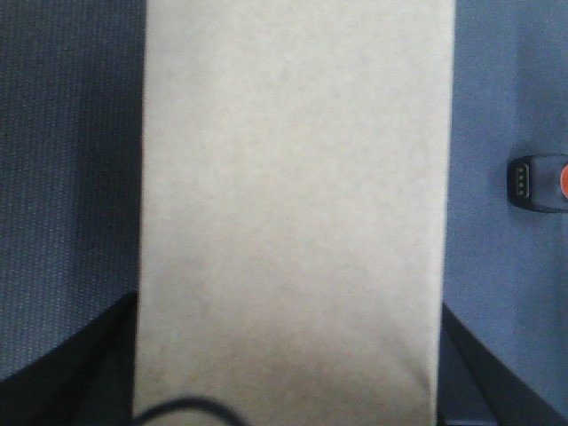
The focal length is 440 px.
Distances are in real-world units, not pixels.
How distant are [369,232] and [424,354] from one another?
0.073ft

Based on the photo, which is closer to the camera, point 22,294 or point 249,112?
point 249,112

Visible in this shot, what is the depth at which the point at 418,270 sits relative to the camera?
0.250 ft

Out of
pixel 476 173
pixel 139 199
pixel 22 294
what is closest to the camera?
pixel 22 294

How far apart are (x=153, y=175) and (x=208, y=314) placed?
0.087 ft

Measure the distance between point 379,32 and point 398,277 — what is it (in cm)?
4.3

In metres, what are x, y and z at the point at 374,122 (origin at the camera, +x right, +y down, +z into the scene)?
(0.017, -0.013, 0.077)

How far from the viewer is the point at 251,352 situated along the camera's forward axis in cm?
7.4

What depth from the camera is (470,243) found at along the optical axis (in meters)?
0.356

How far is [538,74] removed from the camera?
411mm

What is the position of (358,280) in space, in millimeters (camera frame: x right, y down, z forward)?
(14, 14, 75)

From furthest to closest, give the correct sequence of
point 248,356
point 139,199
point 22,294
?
1. point 139,199
2. point 22,294
3. point 248,356

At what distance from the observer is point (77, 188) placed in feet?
0.710

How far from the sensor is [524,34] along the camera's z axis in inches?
15.83

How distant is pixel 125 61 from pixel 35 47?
1.61 inches

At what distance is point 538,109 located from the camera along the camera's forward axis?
40.8 cm

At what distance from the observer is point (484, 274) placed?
36.3cm

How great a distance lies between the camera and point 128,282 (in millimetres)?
226

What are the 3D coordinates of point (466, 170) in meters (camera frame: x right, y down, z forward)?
(0.154, -0.021, 0.356)

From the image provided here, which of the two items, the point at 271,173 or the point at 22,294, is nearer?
the point at 271,173

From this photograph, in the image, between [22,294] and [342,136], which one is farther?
[22,294]
